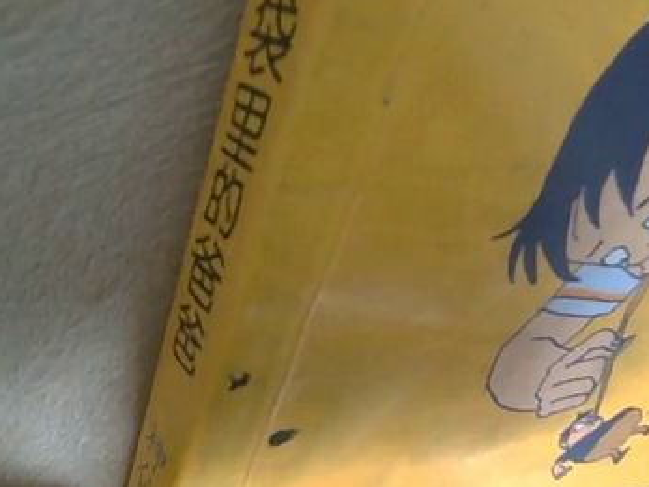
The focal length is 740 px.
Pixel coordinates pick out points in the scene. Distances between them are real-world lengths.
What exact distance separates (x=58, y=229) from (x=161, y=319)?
1.5 cm

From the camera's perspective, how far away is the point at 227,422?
0.071m

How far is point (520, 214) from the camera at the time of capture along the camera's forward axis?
0.072 meters

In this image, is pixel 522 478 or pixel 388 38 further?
pixel 522 478

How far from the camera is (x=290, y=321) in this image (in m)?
0.067

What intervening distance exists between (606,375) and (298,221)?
2.36 inches

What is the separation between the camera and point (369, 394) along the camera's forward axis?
0.079 meters

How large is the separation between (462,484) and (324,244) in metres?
0.053

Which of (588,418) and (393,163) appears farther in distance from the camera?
(588,418)

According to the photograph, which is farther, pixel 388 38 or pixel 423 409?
pixel 423 409

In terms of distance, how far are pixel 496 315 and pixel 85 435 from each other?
47 mm

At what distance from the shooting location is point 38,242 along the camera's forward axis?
6.3 cm

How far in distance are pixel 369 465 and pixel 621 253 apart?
0.039 metres

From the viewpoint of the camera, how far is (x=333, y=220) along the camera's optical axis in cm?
6.2

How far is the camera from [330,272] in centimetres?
6.5

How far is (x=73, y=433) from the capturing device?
7.9 centimetres

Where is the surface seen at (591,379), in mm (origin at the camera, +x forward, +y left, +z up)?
(98, -36, -18)

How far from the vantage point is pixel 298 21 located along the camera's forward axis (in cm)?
5.3

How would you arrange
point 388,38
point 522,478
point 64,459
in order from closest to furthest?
point 388,38
point 64,459
point 522,478

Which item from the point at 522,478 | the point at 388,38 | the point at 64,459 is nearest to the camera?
the point at 388,38

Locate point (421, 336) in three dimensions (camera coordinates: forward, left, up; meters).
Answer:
(0.077, -0.010, -0.010)

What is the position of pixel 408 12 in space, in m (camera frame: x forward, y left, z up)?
(0.054, -0.006, 0.017)
